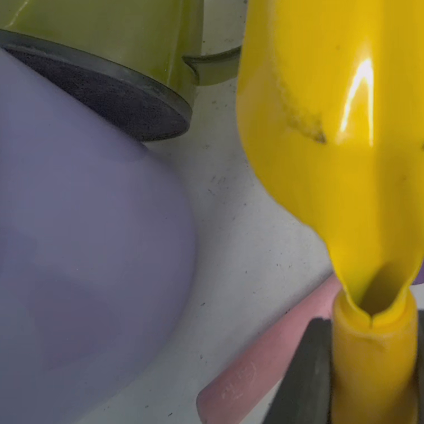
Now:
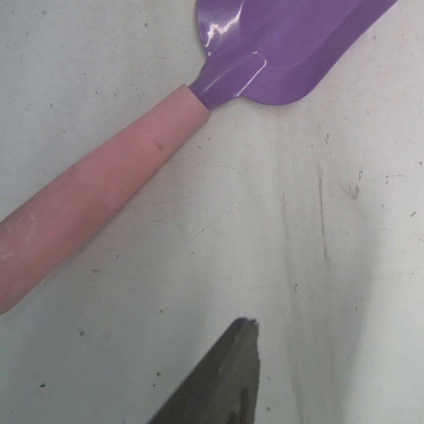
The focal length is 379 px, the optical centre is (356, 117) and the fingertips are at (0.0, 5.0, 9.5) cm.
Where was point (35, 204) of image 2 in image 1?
[254, 357]
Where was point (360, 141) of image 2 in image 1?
out of view
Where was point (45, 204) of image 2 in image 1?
[261, 358]
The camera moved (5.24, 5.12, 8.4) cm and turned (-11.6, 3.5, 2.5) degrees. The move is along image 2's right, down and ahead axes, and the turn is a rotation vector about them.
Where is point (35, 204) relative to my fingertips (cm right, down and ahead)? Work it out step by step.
Match in image 1: (254, 357)
Lens distortion: small
With the camera's turn undone = (254, 357) rotated by (11.6, -3.5, -2.5) degrees = (248, 268)
Shift in x = 248 - 35 = 213 px
Pixels from centre = 248 - 356 = -108 px
Depth = (focal length · move right - pixels from centre · move ahead) / shift = (379 · 5.24 - (-108) · 8.4) / 213 = (1985.96 - (-907.2)) / 213 = 2893.16 / 213 = 13.6 cm
Right of the camera ≈ -11.6 cm
Down from the camera ≈ 2.9 cm
Offset = (right, down, depth) - fingertips = (-11.6, 2.9, 13.6) - (0.0, 5.0, 9.5) = (-11.6, -2.1, 4.1) cm
Is that point where the fingertips would close? no
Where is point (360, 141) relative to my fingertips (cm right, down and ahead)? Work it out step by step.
Match in image 1: out of view, so can't triangulate
Depth ≈ 17.1 cm
Right of the camera = (x - centre x) · depth / focal length = (360 - 356) · 17.1 / 379 = 0.2 cm
Down from the camera = (y - centre y) · depth / focal length = (141 - 117) · 17.1 / 379 = 1.1 cm
Offset = (right, down, depth) - fingertips = (0.2, 1.1, 17.1) - (0.0, 5.0, 9.5) = (0.2, -3.9, 7.6) cm
Is that point where the fingertips would close? no
